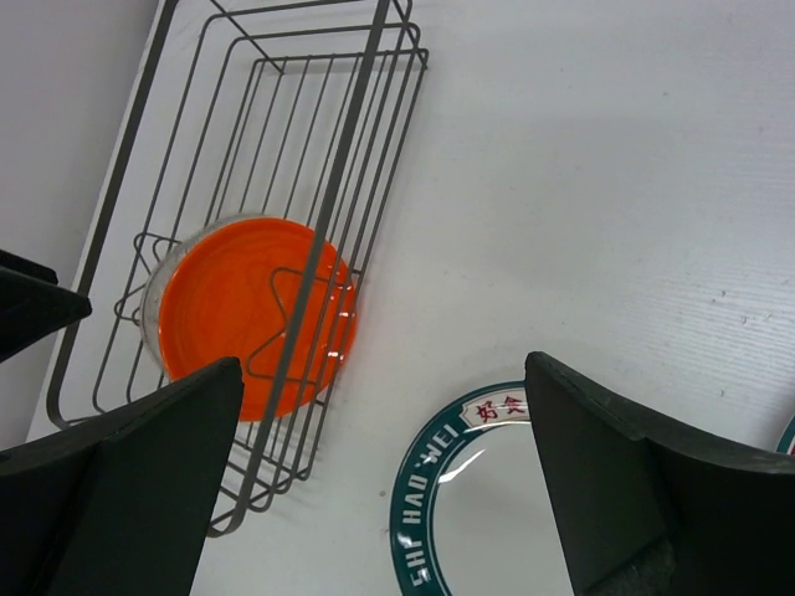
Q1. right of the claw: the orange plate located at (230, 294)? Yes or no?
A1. no

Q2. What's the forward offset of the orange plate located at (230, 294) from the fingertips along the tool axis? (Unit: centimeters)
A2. about 14.1 centimeters

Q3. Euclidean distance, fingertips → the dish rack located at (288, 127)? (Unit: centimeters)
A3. about 40.7 centimeters

